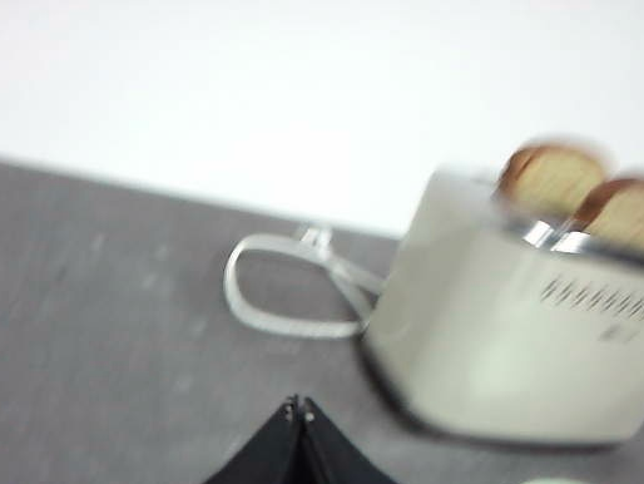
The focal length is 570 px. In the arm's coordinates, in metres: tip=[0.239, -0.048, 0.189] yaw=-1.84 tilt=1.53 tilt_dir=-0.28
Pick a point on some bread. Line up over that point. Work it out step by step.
Bread: at (635, 213)
Where the gripper would land: below the image
Offset right in the image ≈ 0.237 m
Offset up in the image ≈ 0.288 m
Image right, in the arm's axes = (cos(yaw), sin(yaw)) = (cos(-1.84), sin(-1.84)) = (-0.266, -0.964)
Image up, in the arm's axes = (-sin(yaw), cos(yaw)) = (0.964, -0.266)
Move = offset right * image right + offset up * image up = 0.237 * (-0.266, -0.964) + 0.288 * (0.964, -0.266) = (0.215, -0.305) m
Target = tip + move = (0.239, -0.048) + (0.215, -0.305) = (0.454, -0.353) m
Distance to move = sqrt(0.215^2 + (-0.305)^2) = 0.373 m
Already lined up (within 0.02 m)? 0.373 >= 0.02, so no
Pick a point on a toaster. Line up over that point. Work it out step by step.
Toaster: at (516, 329)
Where the gripper would land: below the image
Offset right in the image ≈ 0.173 m
Offset up in the image ≈ 0.247 m
Image right, in the arm's axes = (cos(yaw), sin(yaw)) = (cos(-1.84), sin(-1.84)) = (-0.266, -0.964)
Image up, in the arm's axes = (-sin(yaw), cos(yaw)) = (0.964, -0.266)
Move = offset right * image right + offset up * image up = 0.173 * (-0.266, -0.964) + 0.247 * (0.964, -0.266) = (0.192, -0.232) m
Target = tip + move = (0.239, -0.048) + (0.192, -0.232) = (0.431, -0.280) m
Distance to move = sqrt(0.192^2 + (-0.232)^2) = 0.301 m
Already lined up (within 0.02 m)? 0.301 >= 0.02, so no
